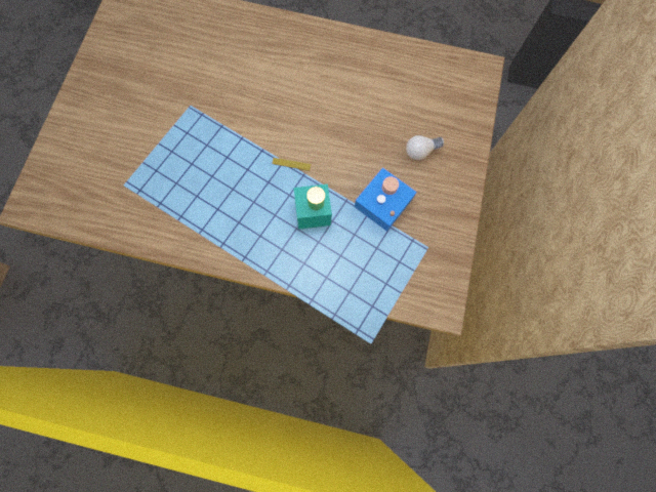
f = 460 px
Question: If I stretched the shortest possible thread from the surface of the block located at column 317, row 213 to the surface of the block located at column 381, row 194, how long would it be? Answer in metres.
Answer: 0.058

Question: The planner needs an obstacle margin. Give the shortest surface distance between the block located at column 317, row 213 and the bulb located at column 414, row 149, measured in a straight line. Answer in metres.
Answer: 0.214

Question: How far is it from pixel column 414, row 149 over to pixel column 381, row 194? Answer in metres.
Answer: 0.136

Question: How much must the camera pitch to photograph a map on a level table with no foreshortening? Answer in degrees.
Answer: 16

